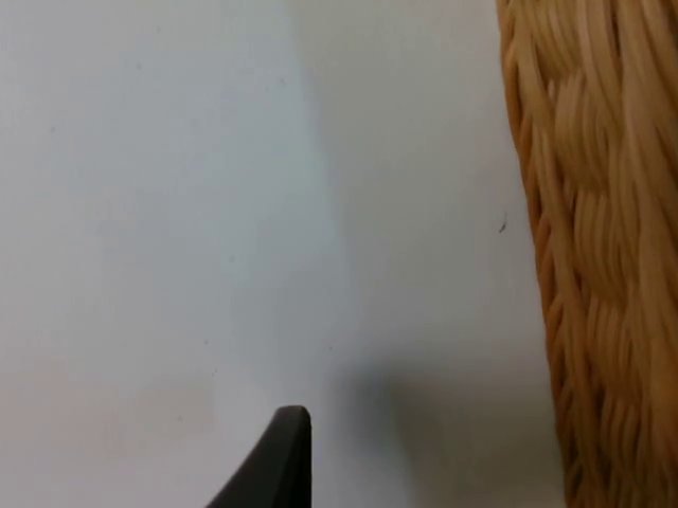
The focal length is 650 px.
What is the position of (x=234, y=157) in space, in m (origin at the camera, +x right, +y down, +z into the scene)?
(-0.023, -0.023, 0.136)

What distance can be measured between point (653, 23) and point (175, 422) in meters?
0.118

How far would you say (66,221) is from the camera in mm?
126

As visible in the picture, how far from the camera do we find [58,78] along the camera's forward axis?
0.123m

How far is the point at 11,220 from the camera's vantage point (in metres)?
0.122

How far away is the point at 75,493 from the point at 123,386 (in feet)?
0.076

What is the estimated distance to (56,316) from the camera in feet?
0.419

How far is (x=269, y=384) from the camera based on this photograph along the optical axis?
0.470ft

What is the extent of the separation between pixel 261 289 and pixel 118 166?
3.9cm

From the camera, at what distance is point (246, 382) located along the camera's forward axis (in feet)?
0.468

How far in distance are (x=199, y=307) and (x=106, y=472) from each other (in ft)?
0.126

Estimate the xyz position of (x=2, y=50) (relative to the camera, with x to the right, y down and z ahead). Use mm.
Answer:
(-62, -39, 119)

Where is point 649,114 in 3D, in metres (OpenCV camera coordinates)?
(0.051, -0.025, 0.109)

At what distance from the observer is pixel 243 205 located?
0.139m

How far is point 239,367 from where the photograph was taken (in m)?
0.142

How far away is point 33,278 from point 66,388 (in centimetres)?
2.3

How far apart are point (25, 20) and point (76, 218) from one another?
0.121ft

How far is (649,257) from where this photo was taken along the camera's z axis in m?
0.116
